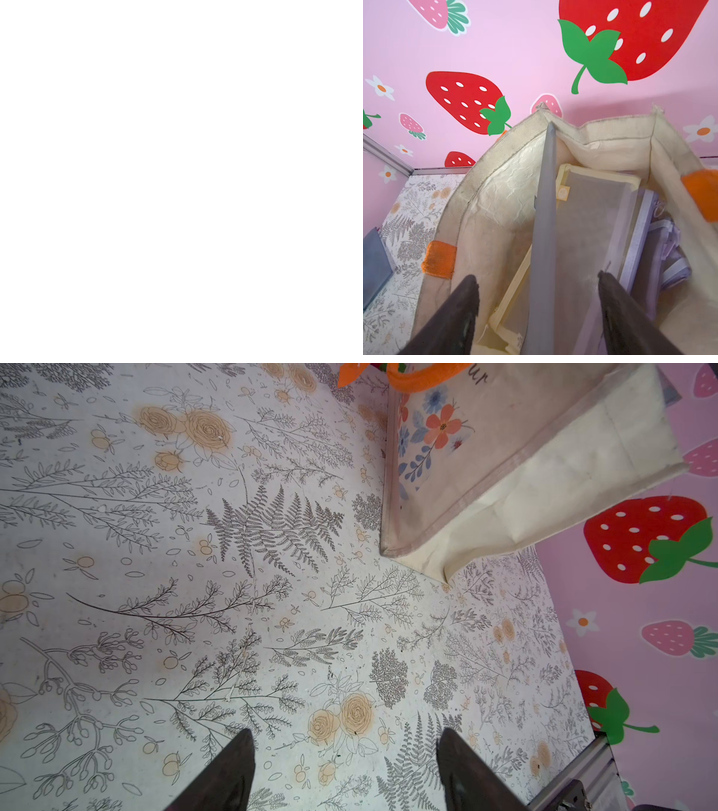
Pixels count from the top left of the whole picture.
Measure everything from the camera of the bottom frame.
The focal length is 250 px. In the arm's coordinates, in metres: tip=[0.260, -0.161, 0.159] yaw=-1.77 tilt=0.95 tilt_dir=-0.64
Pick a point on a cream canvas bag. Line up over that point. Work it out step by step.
Cream canvas bag: at (466, 479)
Going straight down, the gripper lands at: (261, 714)
Error right in the picture ≈ 0.148 m
Error up in the picture ≈ 0.204 m
Picture right, in the arm's axes = (cos(yaw), sin(yaw)) = (cos(-1.77), sin(-1.77)) = (-0.198, -0.980)
Picture up, in the arm's axes = (-sin(yaw), cos(yaw)) = (0.980, -0.198)
Move = error right × picture right + error up × picture up = 0.148 × (-0.198, -0.980) + 0.204 × (0.980, -0.198) = (0.171, -0.185) m
Goal = tip + move = (0.260, -0.161) + (0.171, -0.185) = (0.431, -0.346) m
Length of the move = √(0.171² + (-0.185)²) = 0.252 m
Lined up before moving (within 0.02 m)? 0.252 ≥ 0.02, so no
